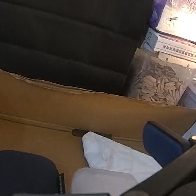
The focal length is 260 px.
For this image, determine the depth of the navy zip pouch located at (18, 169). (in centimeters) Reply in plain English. Around 22.9cm.
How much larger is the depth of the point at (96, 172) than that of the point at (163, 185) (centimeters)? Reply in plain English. It's 16.7cm farther away.
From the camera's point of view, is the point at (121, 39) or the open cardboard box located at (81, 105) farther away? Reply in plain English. It would be the point at (121, 39).
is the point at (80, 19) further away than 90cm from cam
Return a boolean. False
